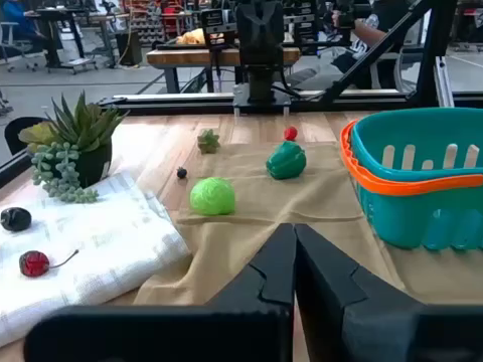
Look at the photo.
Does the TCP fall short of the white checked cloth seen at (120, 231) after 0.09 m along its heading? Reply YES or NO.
YES
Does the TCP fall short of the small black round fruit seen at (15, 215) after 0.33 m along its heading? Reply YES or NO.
NO
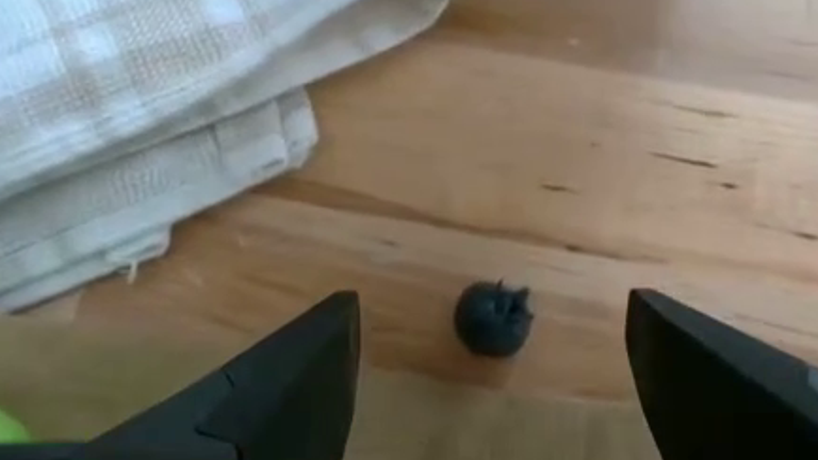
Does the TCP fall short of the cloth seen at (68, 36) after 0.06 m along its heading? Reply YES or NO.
NO
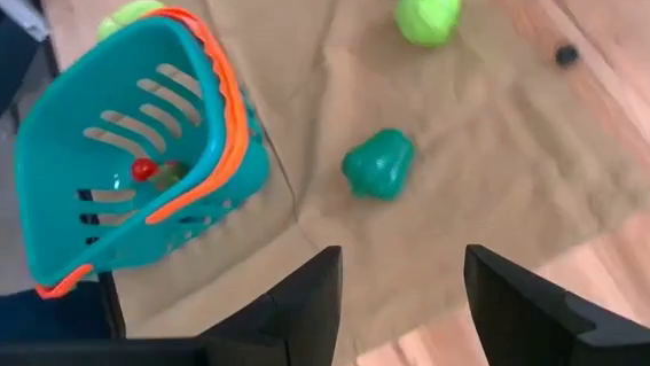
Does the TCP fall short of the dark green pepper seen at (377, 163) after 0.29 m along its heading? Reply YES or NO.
NO
